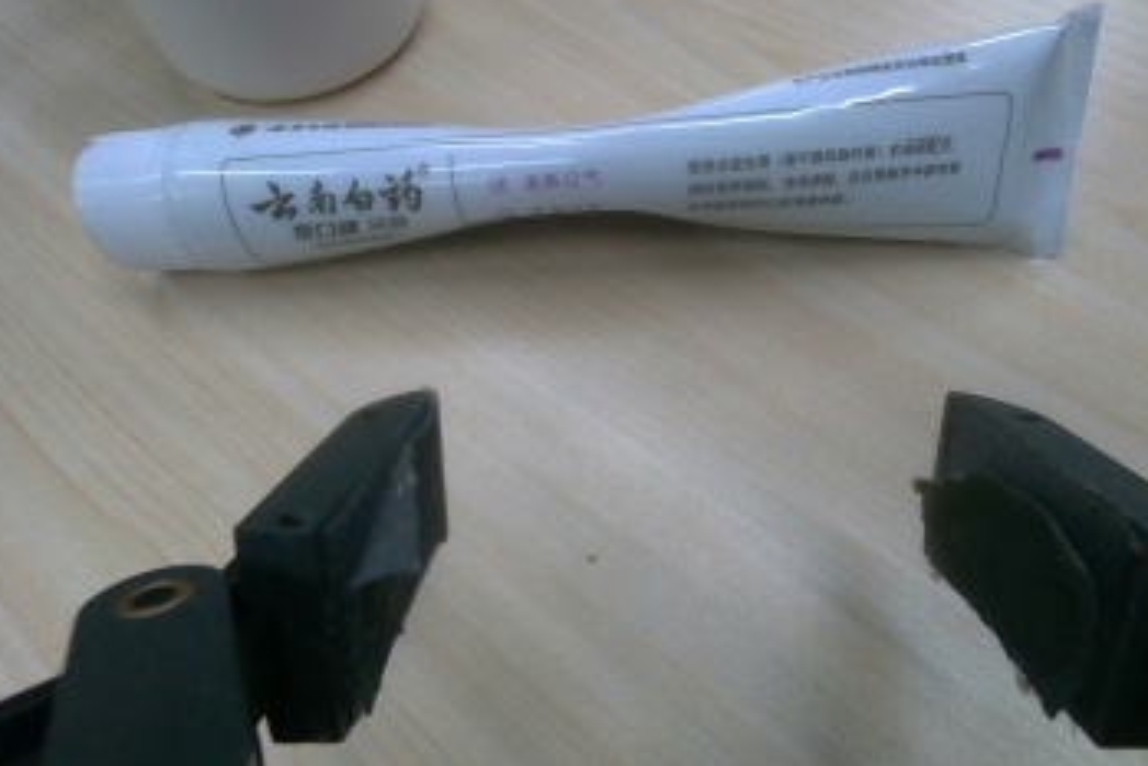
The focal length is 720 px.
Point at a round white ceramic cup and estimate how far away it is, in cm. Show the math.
Position in the image: (261, 44)
Edges: (156, 46), (399, 46)
Span in the image = 399 - 156 = 243 px
True span ~ 5.8 cm
Distance from the camera = focal length * true span / span in the image = 720 * 5.8 / 243 = 17.2 cm
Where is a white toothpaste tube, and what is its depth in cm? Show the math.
Position in the image: (909, 146)
Edges: (109, 255), (1081, 129)
Span in the image = sqrt((1081 - 109)**2 + (255 - 129)**2) = 980 px
True span ~ 19.4 cm
Distance from the camera = focal length * true span / span in the image = 720 * 19.4 / 980 = 14.3 cm
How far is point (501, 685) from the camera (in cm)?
11.6
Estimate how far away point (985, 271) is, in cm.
15.2
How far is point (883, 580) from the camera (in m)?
0.122
